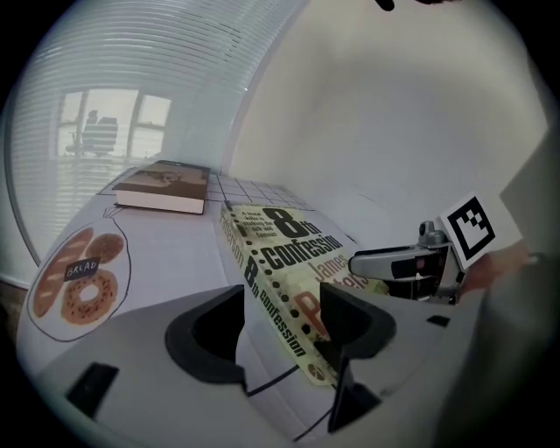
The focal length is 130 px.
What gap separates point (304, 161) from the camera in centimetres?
53.2

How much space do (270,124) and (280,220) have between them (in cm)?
45.2

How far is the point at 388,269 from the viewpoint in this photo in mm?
120

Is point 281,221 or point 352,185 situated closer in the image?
point 281,221

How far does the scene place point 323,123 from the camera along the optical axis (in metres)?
0.450

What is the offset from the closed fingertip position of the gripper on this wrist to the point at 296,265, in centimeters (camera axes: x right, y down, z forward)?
(0.5, -1.4, 0.7)

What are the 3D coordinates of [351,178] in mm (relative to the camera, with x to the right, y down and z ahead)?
(221, -143, 381)

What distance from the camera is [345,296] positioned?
0.213 ft

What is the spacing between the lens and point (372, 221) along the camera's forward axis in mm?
334

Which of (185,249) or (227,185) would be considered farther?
(227,185)

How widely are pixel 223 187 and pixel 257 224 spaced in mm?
239

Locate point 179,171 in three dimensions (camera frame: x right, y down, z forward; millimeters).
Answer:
(-239, -120, 253)

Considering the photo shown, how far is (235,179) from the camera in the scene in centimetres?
45.5

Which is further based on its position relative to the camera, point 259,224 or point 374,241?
point 374,241

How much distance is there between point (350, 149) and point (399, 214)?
25.8 centimetres

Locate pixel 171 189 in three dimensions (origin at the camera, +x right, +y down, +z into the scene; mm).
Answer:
(-186, -56, 180)

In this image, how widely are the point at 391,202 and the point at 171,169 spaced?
1.856 feet

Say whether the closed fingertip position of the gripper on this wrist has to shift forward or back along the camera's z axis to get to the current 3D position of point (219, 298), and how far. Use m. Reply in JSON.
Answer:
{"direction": "back", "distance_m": 0.049}

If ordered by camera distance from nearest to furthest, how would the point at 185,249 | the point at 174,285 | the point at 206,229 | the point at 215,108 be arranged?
1. the point at 174,285
2. the point at 185,249
3. the point at 206,229
4. the point at 215,108

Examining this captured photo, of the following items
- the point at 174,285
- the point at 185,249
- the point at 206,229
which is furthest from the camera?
the point at 206,229

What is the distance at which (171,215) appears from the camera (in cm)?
17.1

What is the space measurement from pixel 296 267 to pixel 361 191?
1.176 feet

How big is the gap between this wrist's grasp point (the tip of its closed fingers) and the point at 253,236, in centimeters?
7.1

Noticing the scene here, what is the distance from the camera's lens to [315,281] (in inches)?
4.32

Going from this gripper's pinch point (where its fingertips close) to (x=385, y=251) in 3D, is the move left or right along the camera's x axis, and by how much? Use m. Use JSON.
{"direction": "right", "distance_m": 0.117}

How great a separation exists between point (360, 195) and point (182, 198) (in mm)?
437

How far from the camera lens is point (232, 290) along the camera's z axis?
0.249 ft
